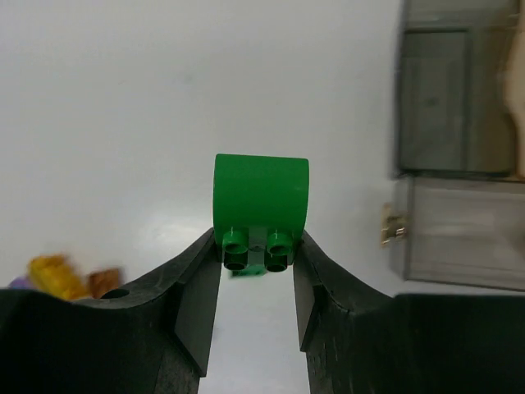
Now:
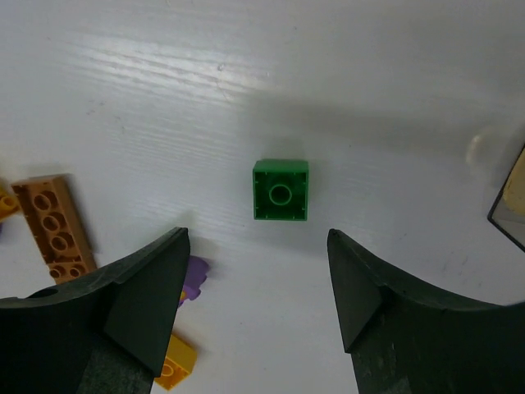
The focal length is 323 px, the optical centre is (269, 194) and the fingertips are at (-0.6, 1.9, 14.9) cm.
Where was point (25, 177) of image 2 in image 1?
[94, 270]
